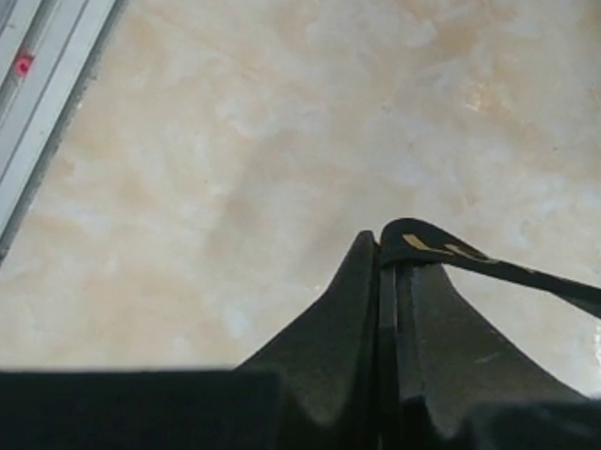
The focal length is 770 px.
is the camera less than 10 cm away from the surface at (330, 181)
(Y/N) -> N.
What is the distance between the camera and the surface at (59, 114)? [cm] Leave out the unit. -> 32.4
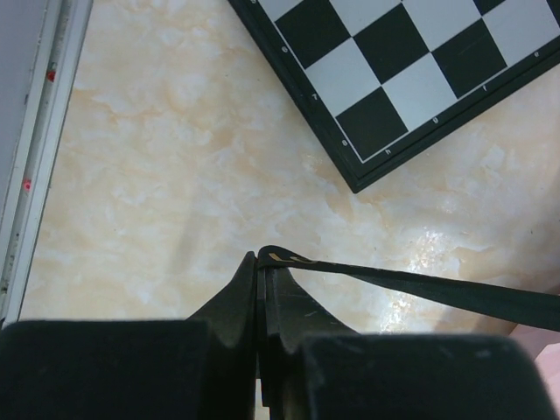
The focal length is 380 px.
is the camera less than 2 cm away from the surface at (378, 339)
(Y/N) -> N.
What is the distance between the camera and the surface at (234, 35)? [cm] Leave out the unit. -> 25.6
